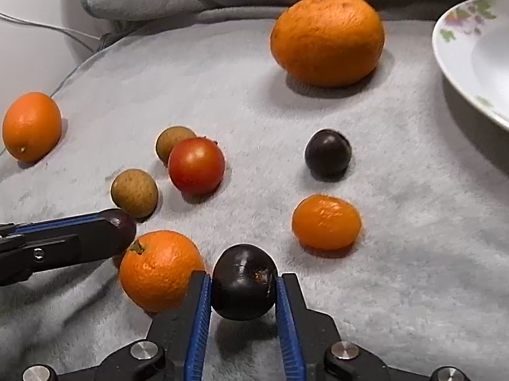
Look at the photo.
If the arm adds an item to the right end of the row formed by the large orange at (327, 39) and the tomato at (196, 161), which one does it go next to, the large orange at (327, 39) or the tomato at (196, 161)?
the large orange
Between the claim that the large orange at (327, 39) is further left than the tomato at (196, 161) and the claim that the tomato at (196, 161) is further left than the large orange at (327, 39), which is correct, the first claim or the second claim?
the second claim
